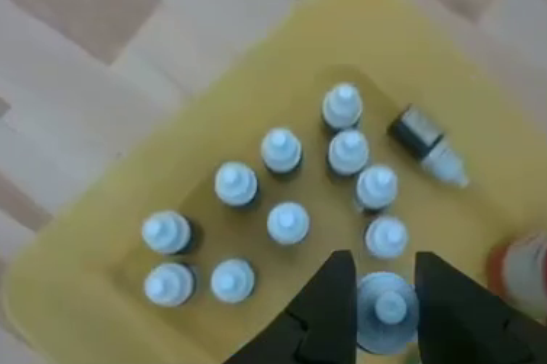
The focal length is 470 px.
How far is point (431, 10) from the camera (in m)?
0.260
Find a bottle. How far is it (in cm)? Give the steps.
Location: (280, 148)
Edge pixels: (261, 153), (301, 153)
Size in pixels = 301 − 261 = 40 px
Real size ≈ 1.7 cm
Distance from the camera = focal length × real size / size in pixels = 470 × 1.7 / 40 = 20.0 cm
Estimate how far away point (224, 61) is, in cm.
24.7
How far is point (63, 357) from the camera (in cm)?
22.0
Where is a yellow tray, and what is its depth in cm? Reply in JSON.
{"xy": [357, 38], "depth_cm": 25.4}
